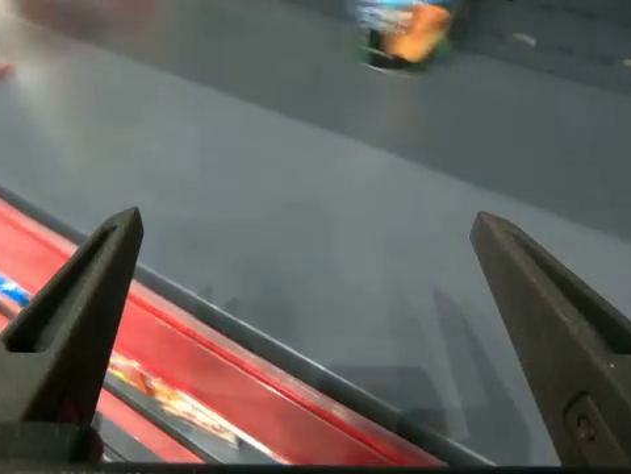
Q1. How much deeper does point 178,92 sit in the image than point 4,159?
A1. 2.4 inches behind.

Q2. How much deeper does point 260,102 sit in the image than point 604,252?
A2. 2.8 inches behind.

Q3. How much deeper does point 590,163 sit in the image than point 13,415?
A3. 9.5 inches behind.

Q4. I want to know how far point 604,252 is from point 590,163.
A4. About 3.2 inches apart.

